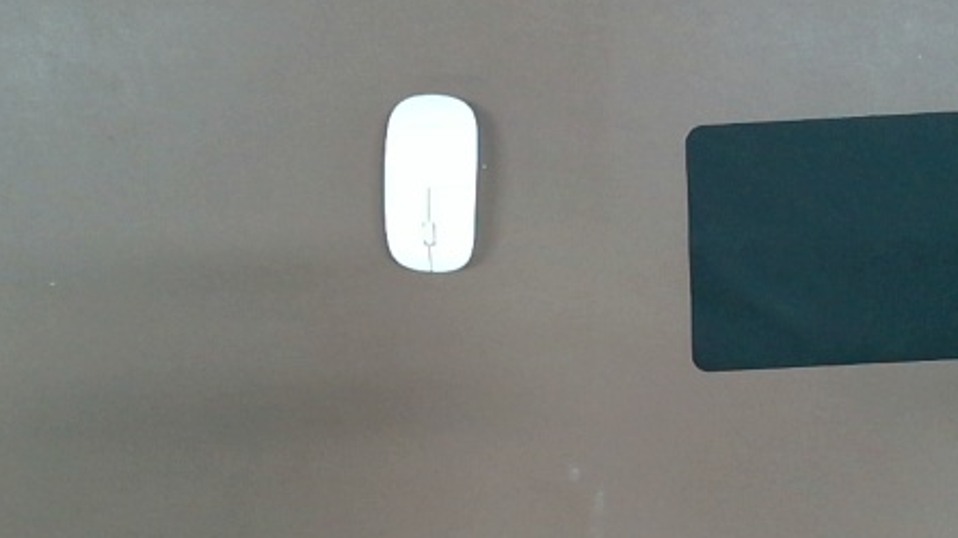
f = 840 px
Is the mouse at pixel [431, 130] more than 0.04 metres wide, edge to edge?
yep
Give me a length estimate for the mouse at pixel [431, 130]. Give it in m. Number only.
0.111
